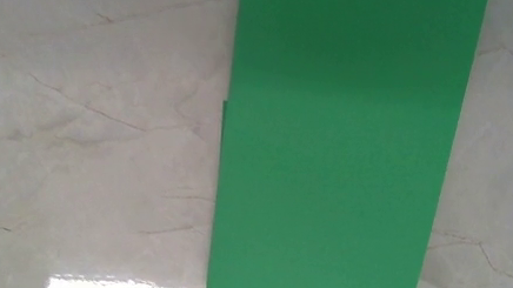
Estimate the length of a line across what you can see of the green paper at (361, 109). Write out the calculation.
Actual span ≈ 9.9 cm
Edge pixels: (231, 88), (455, 125)
Apparent span = √((455 − 231)² + (125 − 88)²) = 227 px
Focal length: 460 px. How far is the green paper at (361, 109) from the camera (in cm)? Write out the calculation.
Distance = focal length × actual span ÷ apparent span = 460 × 9.9 ÷ 227 = 20.1 cm
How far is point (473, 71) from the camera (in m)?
0.196
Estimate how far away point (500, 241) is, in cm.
21.2
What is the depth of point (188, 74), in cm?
20.8
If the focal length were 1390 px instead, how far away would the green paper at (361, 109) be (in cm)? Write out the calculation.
Distance = focal length × actual span ÷ apparent span = 1390 × 9.9 ÷ 227 = 60.6 cm
